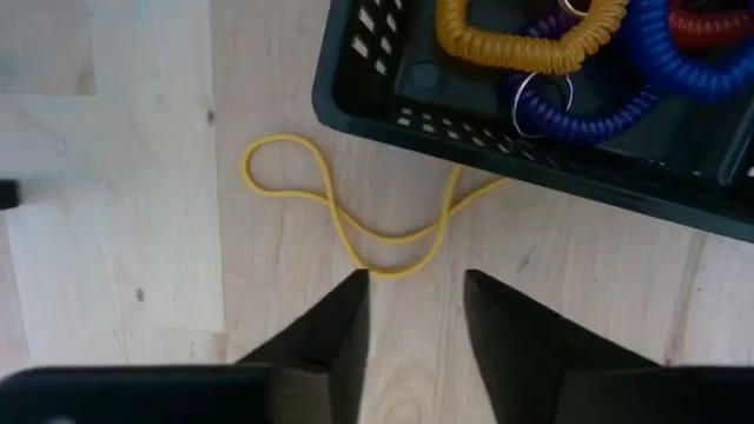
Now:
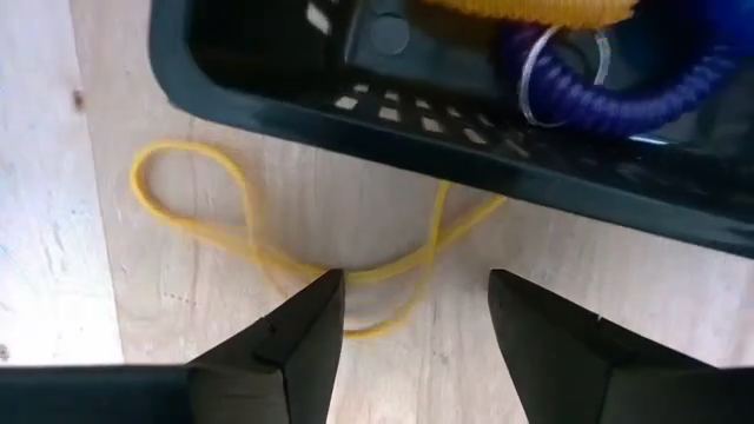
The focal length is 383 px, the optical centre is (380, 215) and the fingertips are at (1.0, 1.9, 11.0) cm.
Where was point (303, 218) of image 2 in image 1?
[361, 191]
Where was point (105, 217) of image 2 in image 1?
[220, 197]
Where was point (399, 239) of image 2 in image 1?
[425, 207]
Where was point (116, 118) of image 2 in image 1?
[235, 127]
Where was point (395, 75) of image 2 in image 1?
[428, 102]
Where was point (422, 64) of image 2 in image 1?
[447, 95]
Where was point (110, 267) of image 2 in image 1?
[220, 237]
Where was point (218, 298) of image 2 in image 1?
[295, 256]
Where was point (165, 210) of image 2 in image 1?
[263, 189]
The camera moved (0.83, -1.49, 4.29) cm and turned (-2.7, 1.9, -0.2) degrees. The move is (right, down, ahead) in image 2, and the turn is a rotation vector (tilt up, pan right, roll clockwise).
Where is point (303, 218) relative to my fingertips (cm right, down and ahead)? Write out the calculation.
Same point in image 1: (361, 191)
Lens distortion: small
Corrected for the turn = (361, 191) rotated by (2.7, -1.9, 0.2) degrees = (348, 173)
Shift in x = 348 − 303 = 45 px
Pixels from centre = 348 − 380 = -32 px
Depth = (focal length × move right − pixels from centre × move ahead) / shift = (383 × 0.83 − (-32) × 4.29) / 45 = (317.89 − (-137.28)) / 45 = 455.17 / 45 = 10.1 cm
Right of the camera = (x − centre x) × depth / focal length = (303 − 380) × 10.1 / 383 = -2.0 cm
Down from the camera = (y − centre y) × depth / focal length = (218 − 215) × 10.1 / 383 = 0.1 cm
Offset = (right, down, depth) − fingertips = (-2.0, 0.1, 10.1) − (1.0, 1.9, 11.0) = (-3.0, -1.8, -0.9) cm
If I closed now, would that point be between the fingertips? no
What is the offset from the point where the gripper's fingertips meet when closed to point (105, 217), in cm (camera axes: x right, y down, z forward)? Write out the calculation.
Same point in image 1: (220, 197)
Lens distortion: small
Corrected for the turn = (220, 197) rotated by (2.7, -1.9, 0.2) degrees = (204, 178)
Shift in x = 204 − 105 = 99 px
Pixels from centre = 204 − 380 = -176 px
Depth = (focal length × move right − pixels from centre × move ahead) / shift = (383 × 0.83 − (-176) × 4.29) / 99 = (317.89 − (-755.04)) / 99 = 1072.93 / 99 = 10.8 cm
Right of the camera ≈ -7.9 cm
Down from the camera ≈ 0.0 cm
Offset = (right, down, depth) − fingertips = (-7.9, 0.0, 10.8) − (1.0, 1.9, 11.0) = (-8.9, -1.9, -0.2) cm
If I closed now, would that point be between the fingertips? no
